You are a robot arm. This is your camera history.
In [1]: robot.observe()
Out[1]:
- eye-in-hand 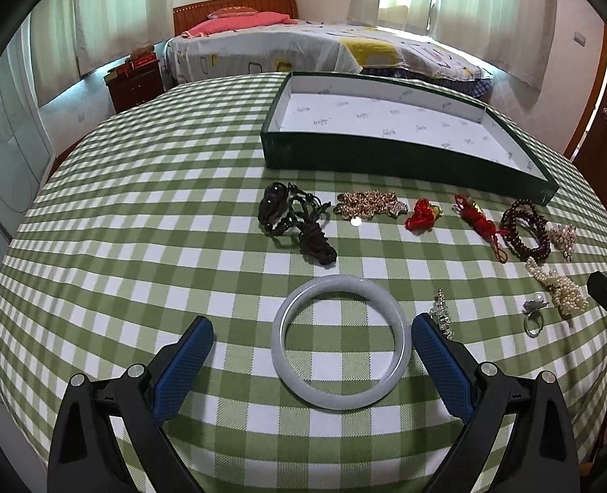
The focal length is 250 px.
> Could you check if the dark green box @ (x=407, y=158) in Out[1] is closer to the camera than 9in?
yes
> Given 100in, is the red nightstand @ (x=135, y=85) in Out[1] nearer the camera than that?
yes
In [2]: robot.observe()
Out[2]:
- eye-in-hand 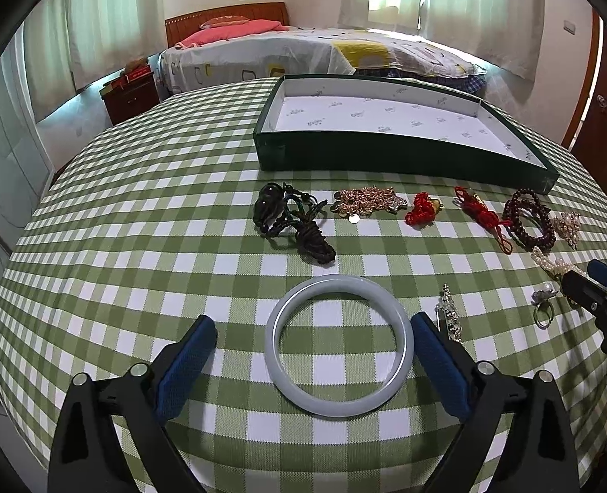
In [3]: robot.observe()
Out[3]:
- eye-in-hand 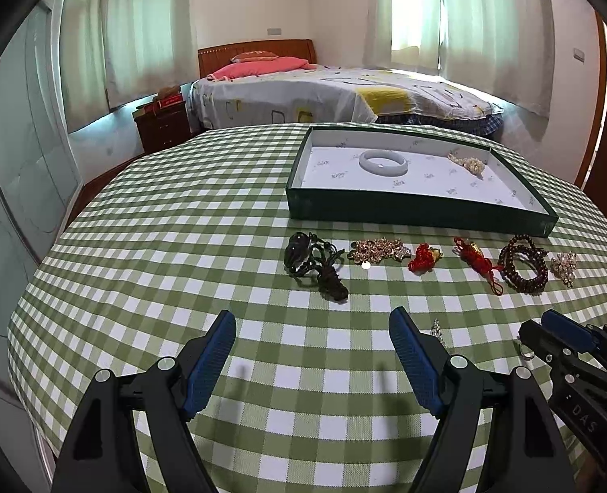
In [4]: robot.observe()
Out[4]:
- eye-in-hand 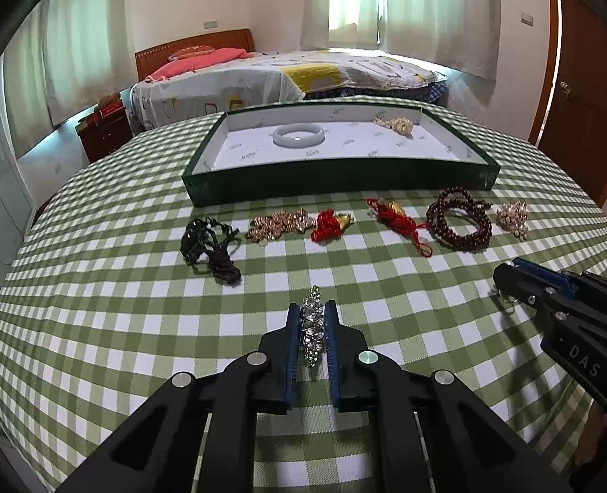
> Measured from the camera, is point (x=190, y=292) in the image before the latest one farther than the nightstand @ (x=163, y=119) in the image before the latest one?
no
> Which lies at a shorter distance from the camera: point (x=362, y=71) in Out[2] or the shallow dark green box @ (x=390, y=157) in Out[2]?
The shallow dark green box @ (x=390, y=157) in Out[2] is closer.
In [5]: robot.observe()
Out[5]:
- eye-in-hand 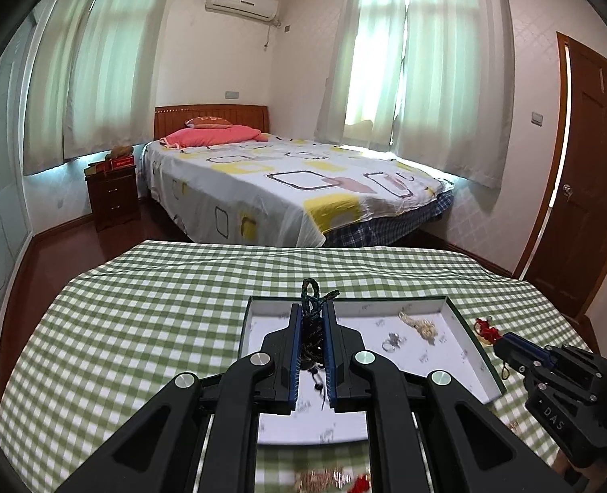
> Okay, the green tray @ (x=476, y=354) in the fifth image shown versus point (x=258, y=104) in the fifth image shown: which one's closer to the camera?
It's the green tray @ (x=476, y=354) in the fifth image shown.
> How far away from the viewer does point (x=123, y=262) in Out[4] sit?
Somewhere near 7in.
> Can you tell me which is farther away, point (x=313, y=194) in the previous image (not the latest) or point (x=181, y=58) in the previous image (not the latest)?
point (x=181, y=58) in the previous image (not the latest)
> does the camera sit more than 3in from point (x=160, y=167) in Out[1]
yes
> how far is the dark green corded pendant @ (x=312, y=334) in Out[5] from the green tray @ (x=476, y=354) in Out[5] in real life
That's roughly 12in.
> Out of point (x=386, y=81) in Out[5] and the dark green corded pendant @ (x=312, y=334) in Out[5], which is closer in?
That would be the dark green corded pendant @ (x=312, y=334) in Out[5].
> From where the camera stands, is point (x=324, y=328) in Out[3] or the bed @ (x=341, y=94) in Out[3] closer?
The nearer one is point (x=324, y=328) in Out[3].
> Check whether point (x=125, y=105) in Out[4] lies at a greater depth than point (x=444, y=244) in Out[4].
yes
